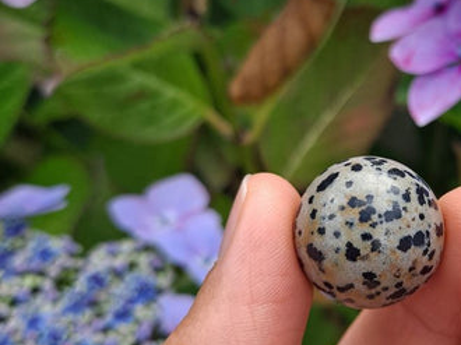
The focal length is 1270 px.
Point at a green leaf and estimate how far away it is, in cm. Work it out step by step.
Location: (330, 104)
Opposite edges: (282, 175), (372, 13)
Apparent size = √((372 − 282)² + (175 − 13)²) = 185 px
True size ≈ 5.7 cm
Depth = focal length × true size / apparent size = 1270 × 5.7 / 185 = 39.1 cm
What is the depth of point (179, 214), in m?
0.371
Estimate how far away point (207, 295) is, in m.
0.278
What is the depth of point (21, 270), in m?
0.337
